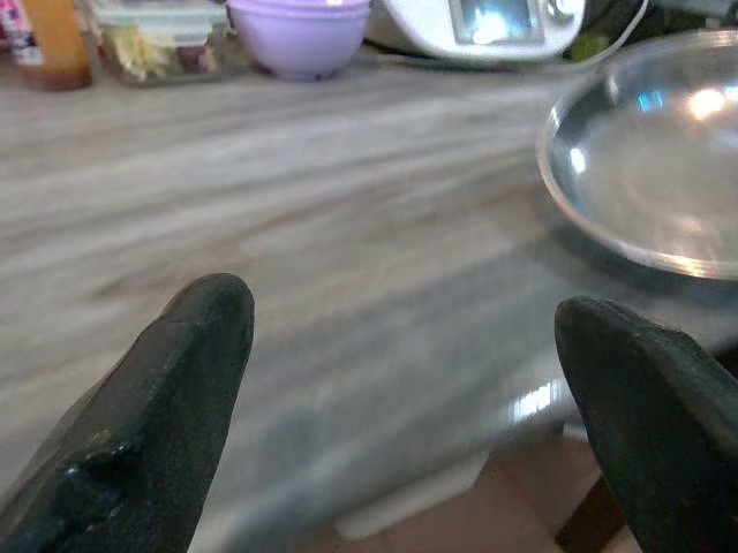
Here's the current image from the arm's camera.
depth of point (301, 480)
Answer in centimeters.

13.9 cm

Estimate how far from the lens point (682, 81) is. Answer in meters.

0.270 m

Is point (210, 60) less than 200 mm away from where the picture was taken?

Nope

